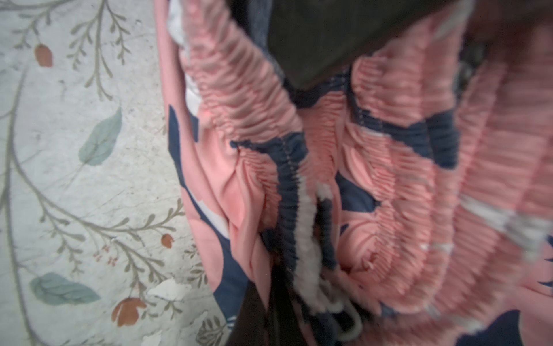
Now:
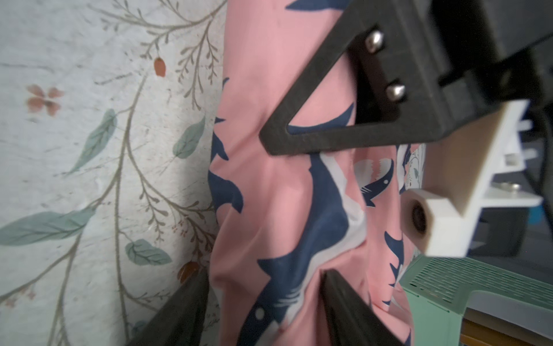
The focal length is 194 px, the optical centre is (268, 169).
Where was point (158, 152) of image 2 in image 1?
[58, 162]
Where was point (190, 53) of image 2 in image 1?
[85, 30]
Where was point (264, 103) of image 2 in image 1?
moved
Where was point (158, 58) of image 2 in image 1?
[40, 45]
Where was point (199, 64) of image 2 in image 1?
[101, 41]
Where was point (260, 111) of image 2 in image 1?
moved
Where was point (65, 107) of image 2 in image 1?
out of view
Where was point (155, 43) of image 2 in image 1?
[32, 28]
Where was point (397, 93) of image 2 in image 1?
moved
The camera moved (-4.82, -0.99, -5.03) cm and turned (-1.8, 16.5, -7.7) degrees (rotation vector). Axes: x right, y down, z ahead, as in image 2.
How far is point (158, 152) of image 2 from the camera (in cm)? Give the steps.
In image 1: (58, 162)
Lens distortion: small
With the camera's turn undone = (58, 162) rotated by (1.8, -16.5, 7.7) degrees = (-122, 102)
Shift in x = -122 - 158 = -280 px
Pixels from centre = -122 - 268 = -390 px
Depth = (focal length × move right - pixels from centre × move ahead) / shift = (194 × (-4.82) - (-390) × (-5.03)) / (-280) = (-935.08 - 1961.7) / (-280) = -2896.78 / (-280) = 10.3 cm
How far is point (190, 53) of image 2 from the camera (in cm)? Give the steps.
In image 1: (85, 30)
Lens distortion: small, but non-square pixels can throw off triangulation
Depth by eye ≈ 10.7 cm
